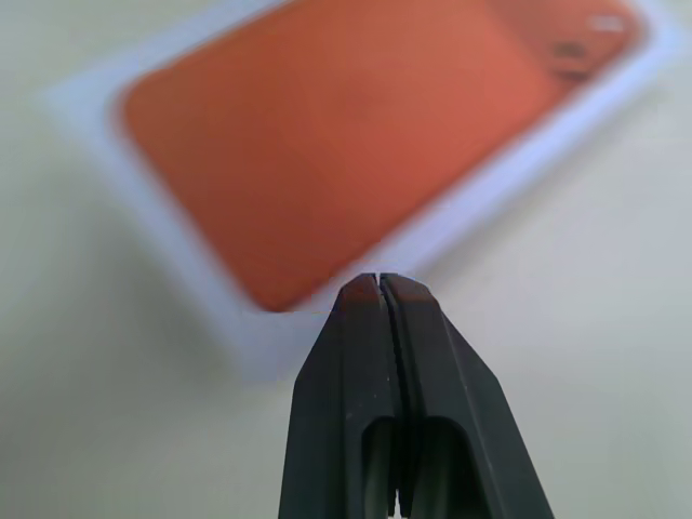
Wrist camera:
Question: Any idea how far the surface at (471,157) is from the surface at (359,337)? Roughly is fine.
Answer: 0.07 metres.

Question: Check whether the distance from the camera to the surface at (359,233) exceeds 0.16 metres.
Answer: No.

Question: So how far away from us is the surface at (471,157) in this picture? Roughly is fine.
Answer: 0.12 metres.

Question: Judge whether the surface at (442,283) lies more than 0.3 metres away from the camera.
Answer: No.

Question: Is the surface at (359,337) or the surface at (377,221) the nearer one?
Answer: The surface at (359,337).

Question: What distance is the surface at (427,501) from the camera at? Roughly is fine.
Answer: 0.06 metres.

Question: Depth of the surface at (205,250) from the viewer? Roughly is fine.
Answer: 0.10 metres.

